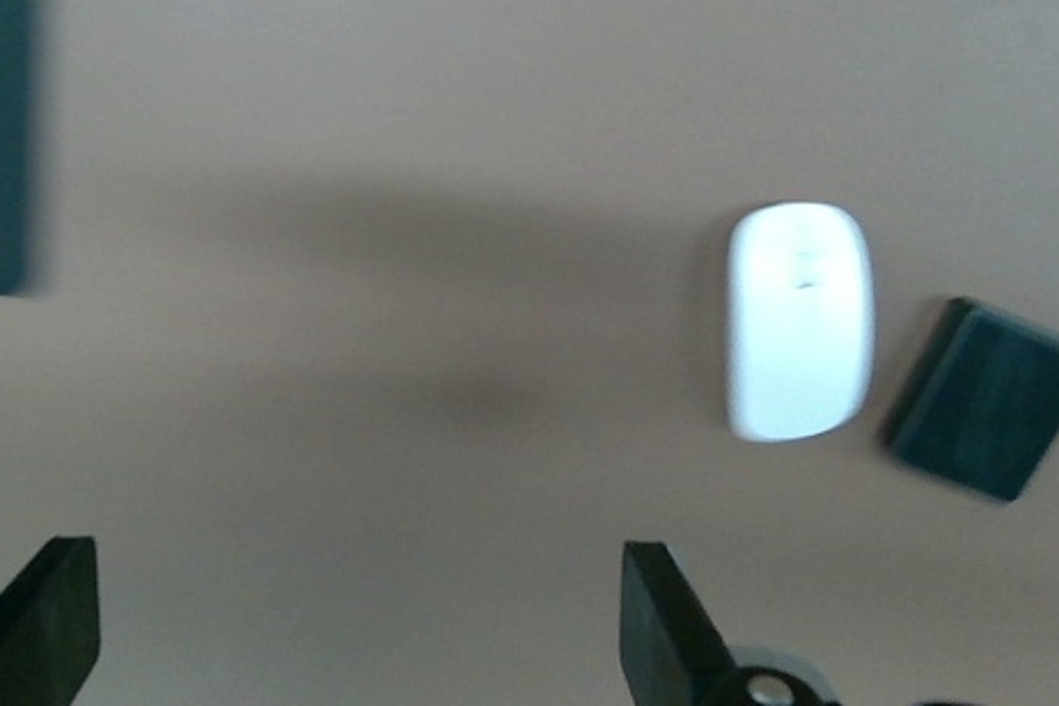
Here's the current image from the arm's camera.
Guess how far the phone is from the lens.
42.0 cm
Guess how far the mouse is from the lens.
38.6 cm
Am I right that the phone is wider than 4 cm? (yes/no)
yes
